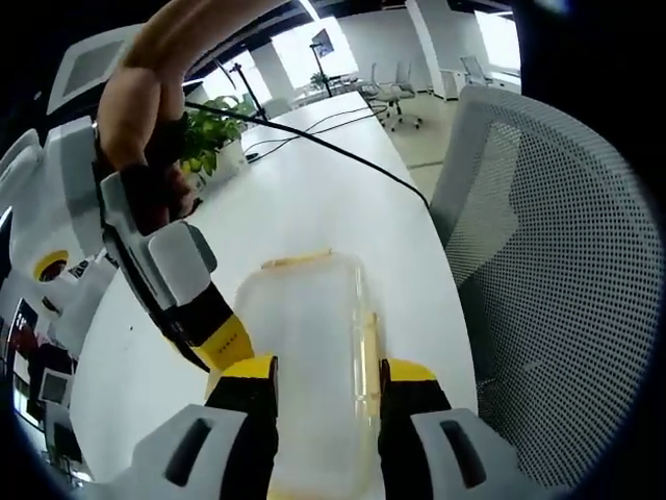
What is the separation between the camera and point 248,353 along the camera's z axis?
0.099m

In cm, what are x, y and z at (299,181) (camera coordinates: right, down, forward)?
(-6.4, -16.1, 44.3)

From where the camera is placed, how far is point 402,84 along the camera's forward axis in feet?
7.240

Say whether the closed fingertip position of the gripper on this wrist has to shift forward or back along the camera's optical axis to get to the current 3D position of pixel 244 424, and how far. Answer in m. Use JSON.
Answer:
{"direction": "back", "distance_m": 0.075}

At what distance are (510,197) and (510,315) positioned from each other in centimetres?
10.9

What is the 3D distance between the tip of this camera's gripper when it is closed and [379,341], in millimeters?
76

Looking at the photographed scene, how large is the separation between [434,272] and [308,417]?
0.181 m

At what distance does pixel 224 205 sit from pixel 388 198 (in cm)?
42.0

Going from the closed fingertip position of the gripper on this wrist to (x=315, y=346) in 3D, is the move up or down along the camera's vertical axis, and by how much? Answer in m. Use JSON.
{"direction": "down", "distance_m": 0.033}

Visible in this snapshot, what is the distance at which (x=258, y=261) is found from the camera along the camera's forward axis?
12.10 inches

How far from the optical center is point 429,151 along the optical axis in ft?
6.657

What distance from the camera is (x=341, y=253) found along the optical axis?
0.867ft

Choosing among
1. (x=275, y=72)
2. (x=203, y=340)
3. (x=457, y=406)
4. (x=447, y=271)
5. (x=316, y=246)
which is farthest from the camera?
(x=275, y=72)

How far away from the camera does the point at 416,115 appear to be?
290.6 centimetres

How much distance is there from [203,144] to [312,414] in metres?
0.741

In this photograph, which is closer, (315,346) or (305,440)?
(305,440)

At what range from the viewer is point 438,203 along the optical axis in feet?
0.836

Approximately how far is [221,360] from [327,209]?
28.4cm

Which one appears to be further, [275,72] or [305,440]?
[275,72]

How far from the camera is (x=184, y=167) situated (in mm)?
525

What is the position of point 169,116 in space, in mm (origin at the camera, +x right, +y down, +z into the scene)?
(-92, -82, 81)

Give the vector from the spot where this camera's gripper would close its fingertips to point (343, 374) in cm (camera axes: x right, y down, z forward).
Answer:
(1.5, 4.9, 4.5)

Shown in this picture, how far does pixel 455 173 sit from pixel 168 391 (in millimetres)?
462

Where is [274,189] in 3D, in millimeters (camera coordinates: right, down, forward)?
(-123, -153, 461)

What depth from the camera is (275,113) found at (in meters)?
2.904

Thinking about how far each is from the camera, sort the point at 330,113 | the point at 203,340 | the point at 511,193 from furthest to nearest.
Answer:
the point at 330,113
the point at 511,193
the point at 203,340

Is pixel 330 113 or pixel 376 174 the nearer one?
pixel 376 174
